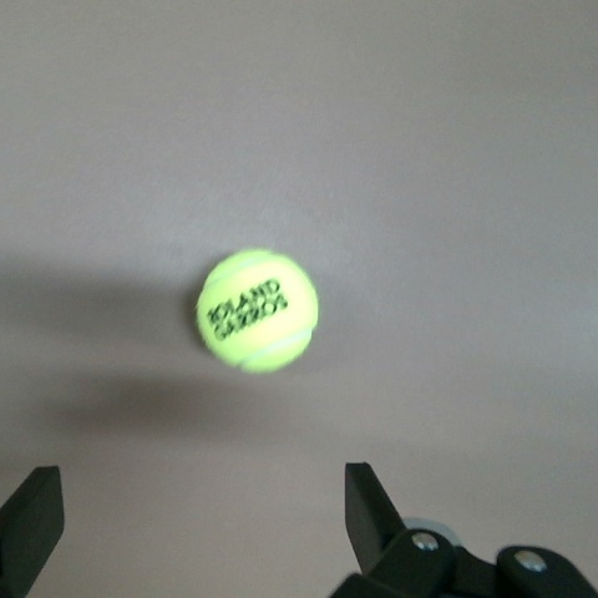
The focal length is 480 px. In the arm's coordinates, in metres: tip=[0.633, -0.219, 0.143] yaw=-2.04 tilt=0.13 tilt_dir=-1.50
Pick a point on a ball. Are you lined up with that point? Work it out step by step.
Ball: at (257, 310)
Where the gripper would land: (191, 384)
Error right in the picture ~ 0.033 m
Error up in the picture ~ 0.050 m
Picture right, in the arm's axes = (cos(yaw), sin(yaw)) = (cos(-2.04), sin(-2.04)) = (-0.452, -0.892)
Picture up, in the arm's axes = (-sin(yaw), cos(yaw)) = (0.892, -0.452)
Move = error right * picture right + error up * picture up = 0.033 * (-0.452, -0.892) + 0.050 * (0.892, -0.452) = (0.030, -0.052) m
Goal = tip + move = (0.633, -0.219) + (0.030, -0.052) = (0.663, -0.271) m
Length of the move = sqrt(0.030**2 + (-0.052)**2) = 0.060 m
Lined up (within 0.02 m)? 0.060 >= 0.02, so no
